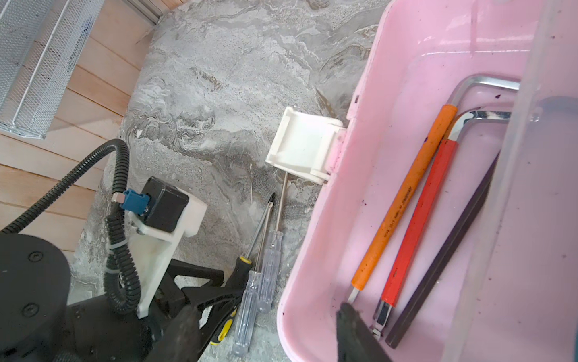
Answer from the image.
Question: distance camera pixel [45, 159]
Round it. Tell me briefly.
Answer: Somewhere near 21 in.

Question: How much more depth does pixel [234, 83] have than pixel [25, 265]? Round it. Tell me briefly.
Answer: Estimated 11 in.

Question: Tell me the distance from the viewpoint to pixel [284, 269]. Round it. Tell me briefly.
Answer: 11 in from the camera.

